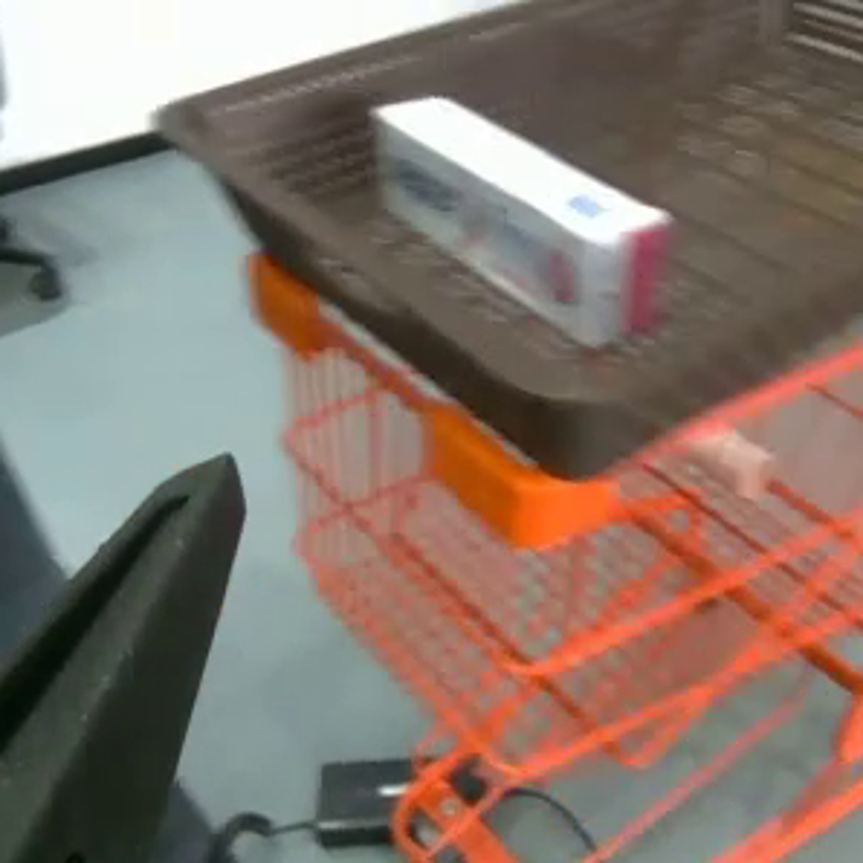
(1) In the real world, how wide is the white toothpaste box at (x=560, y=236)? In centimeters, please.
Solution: 6.4 cm
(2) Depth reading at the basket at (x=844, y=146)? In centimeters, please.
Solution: 59.4 cm
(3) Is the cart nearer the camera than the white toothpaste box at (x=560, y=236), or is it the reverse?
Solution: The white toothpaste box
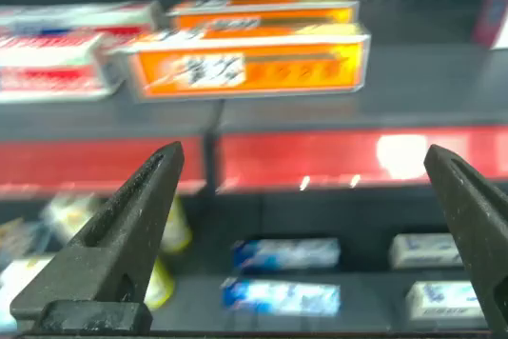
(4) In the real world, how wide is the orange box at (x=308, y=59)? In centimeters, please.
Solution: 5.3 cm
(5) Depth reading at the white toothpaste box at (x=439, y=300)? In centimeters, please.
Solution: 50.8 cm
